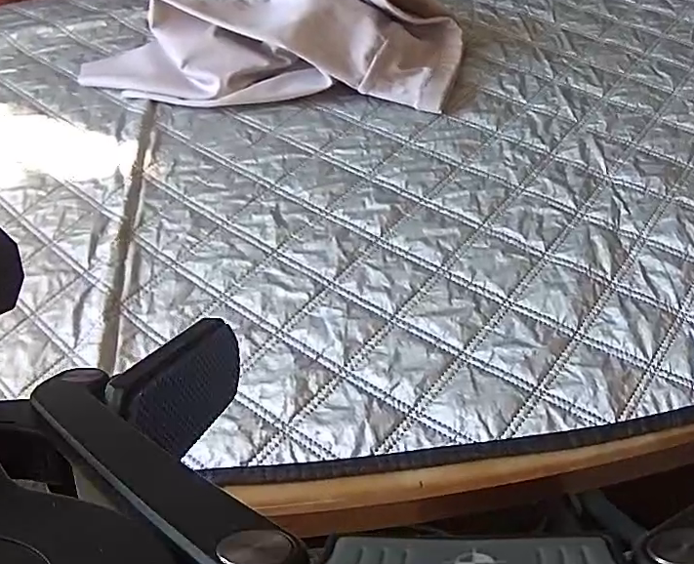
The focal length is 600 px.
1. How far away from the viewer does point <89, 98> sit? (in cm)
65.2 cm
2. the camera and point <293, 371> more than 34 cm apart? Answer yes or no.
Yes
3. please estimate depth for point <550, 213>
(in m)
0.496 m
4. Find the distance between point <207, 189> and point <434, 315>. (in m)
0.214 m
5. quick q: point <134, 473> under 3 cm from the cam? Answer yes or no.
No
